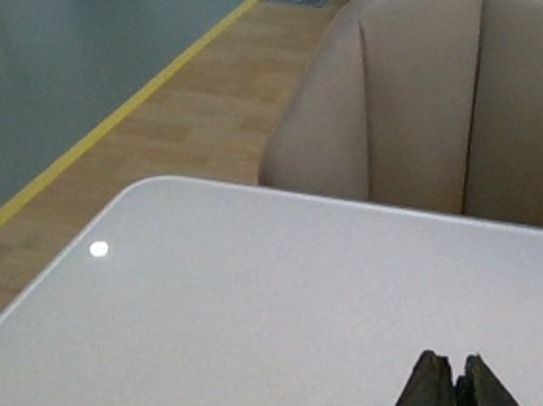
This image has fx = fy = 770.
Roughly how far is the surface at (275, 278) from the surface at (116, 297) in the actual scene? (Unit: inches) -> 5.5 in
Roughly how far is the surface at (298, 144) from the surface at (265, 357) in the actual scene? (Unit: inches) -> 12.5 in
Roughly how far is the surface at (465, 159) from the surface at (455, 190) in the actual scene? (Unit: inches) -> 1.5 in
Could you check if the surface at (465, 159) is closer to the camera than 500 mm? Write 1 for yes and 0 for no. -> 0
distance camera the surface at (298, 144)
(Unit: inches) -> 34.1 in
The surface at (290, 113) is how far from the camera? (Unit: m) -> 0.881 m
